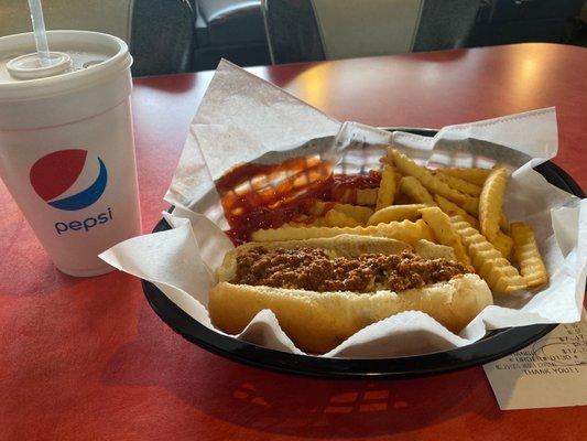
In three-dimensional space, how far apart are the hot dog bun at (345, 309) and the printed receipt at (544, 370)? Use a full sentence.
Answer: The direct distance between the hot dog bun at (345, 309) and the printed receipt at (544, 370) works out to 101 mm.
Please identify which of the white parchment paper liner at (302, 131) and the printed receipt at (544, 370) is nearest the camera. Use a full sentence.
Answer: Of the white parchment paper liner at (302, 131) and the printed receipt at (544, 370), the camera is closer to the printed receipt.
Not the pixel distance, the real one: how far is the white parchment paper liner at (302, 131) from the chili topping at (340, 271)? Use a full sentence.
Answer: The chili topping at (340, 271) lies at a distance from the white parchment paper liner at (302, 131) of about 132 mm.
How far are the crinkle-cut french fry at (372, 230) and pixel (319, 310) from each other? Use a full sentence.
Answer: Measured point to point, the crinkle-cut french fry at (372, 230) and pixel (319, 310) are 70 mm apart.
